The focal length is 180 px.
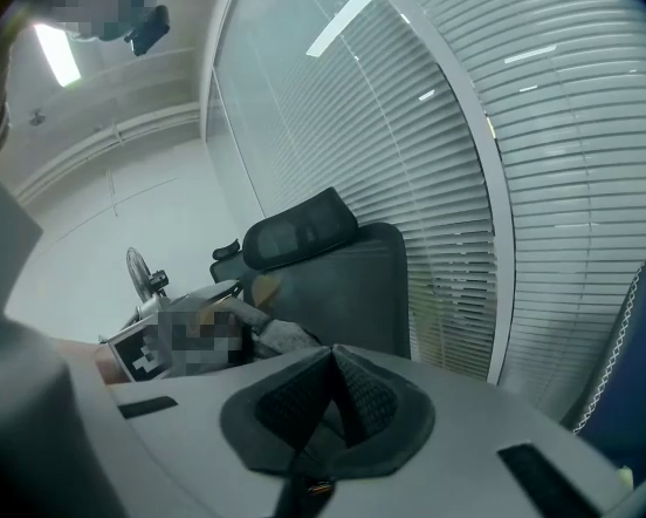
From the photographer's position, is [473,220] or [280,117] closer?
[473,220]

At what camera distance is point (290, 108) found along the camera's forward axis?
52.6 cm

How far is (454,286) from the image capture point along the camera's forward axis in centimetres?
38.0

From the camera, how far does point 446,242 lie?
1.163 feet

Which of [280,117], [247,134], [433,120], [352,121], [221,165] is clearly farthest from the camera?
[221,165]

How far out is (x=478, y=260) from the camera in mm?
310

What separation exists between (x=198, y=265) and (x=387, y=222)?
7.101 feet

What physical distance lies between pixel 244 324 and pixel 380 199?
42.3 centimetres

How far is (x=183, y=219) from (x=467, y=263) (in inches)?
97.92

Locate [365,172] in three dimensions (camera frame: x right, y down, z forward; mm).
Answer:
(113, -234, 441)

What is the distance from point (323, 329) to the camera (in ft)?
1.425

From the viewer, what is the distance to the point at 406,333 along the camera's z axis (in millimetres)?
343

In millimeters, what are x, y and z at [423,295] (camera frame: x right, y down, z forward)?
(295, 111, 471)

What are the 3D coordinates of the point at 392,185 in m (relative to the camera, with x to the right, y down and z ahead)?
(0.171, -0.183, 0.400)

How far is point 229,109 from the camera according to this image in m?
0.879

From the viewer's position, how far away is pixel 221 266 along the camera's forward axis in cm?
175.9

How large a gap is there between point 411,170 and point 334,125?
0.875 feet

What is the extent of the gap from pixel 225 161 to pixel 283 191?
0.994m

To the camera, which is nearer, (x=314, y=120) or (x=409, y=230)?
(x=409, y=230)

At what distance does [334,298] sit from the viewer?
43.9 cm

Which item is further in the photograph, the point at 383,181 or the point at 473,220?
the point at 383,181

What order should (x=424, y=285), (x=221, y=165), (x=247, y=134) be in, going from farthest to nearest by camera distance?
(x=221, y=165)
(x=247, y=134)
(x=424, y=285)

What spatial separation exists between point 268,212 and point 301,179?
44.8 cm
